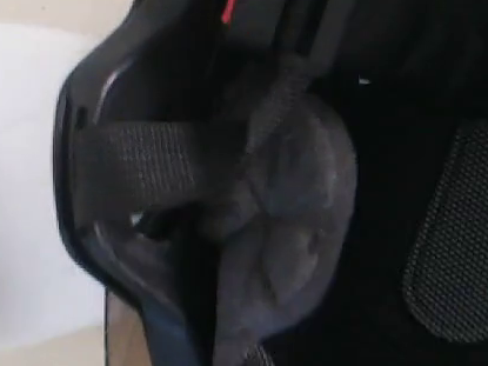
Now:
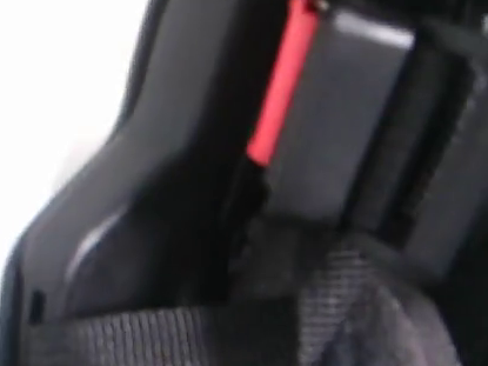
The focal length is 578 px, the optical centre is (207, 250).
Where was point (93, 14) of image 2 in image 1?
out of view
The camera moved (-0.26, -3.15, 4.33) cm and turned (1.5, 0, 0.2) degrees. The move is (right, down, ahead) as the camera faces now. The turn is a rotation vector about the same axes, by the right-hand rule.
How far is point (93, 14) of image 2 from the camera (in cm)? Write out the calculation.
Same point in image 1: out of view, so can't triangulate
Estimated depth ≈ 23.8 cm
